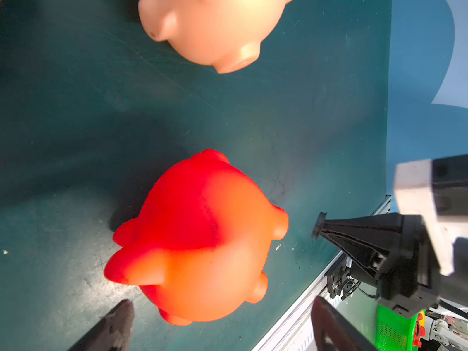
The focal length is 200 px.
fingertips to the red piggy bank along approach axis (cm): 2.0
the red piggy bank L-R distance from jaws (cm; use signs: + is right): -1.4
